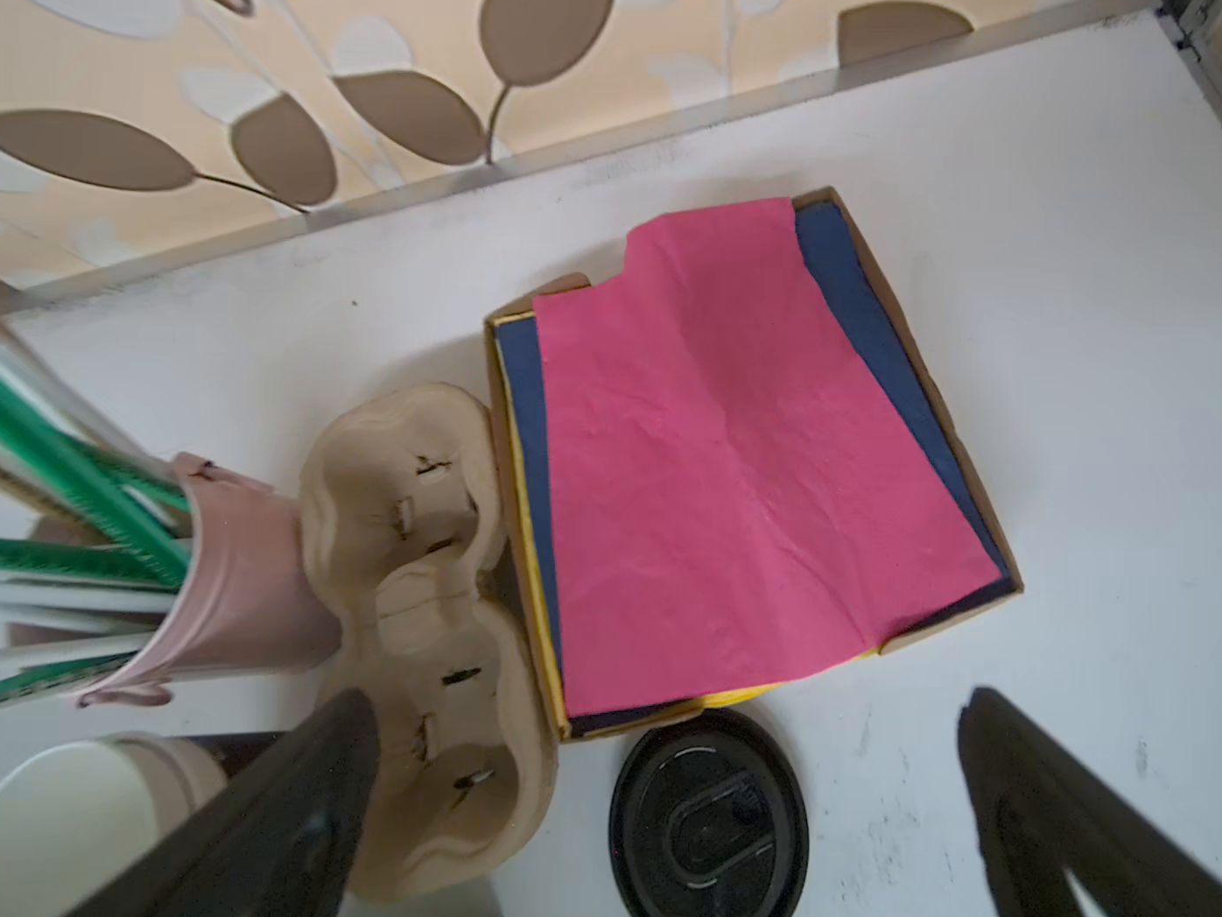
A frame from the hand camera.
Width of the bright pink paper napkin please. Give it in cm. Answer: 17.5
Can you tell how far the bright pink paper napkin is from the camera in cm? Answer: 27.8
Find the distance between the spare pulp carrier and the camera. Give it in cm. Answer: 28.3
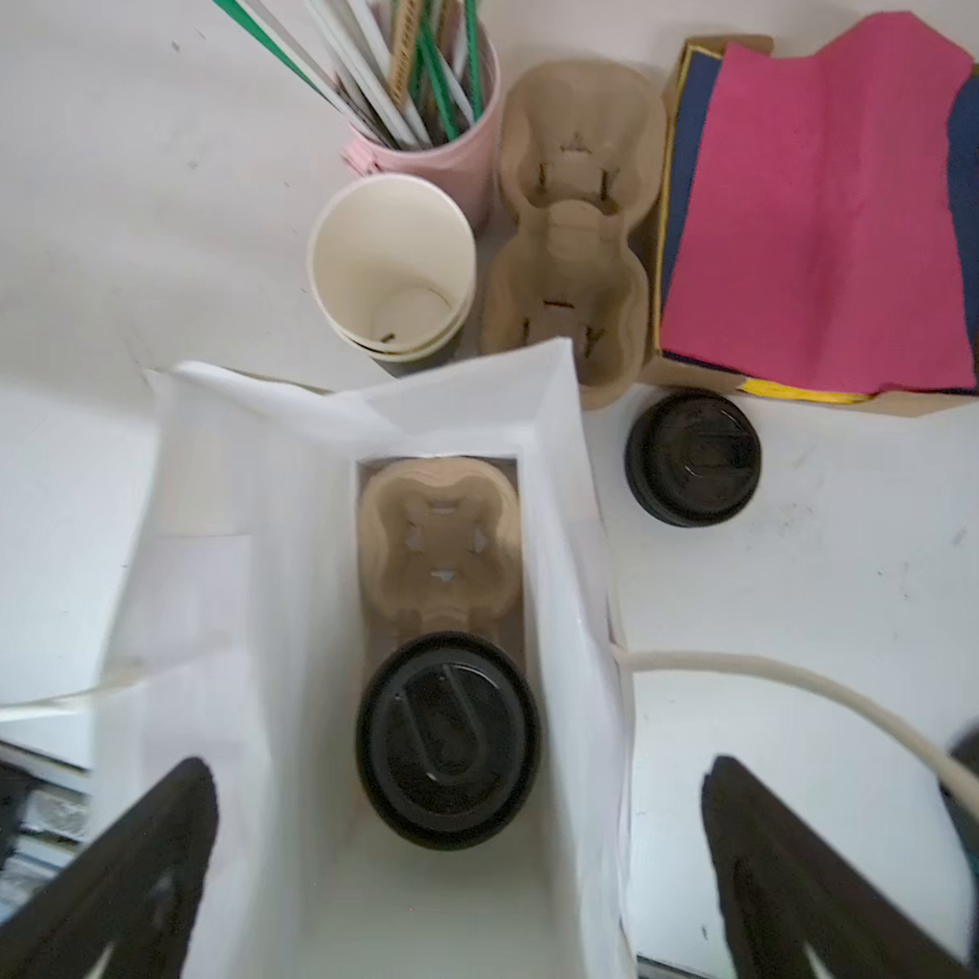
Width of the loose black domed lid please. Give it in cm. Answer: 8.8
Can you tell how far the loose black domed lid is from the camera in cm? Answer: 36.6
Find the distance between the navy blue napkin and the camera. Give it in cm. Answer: 36.2
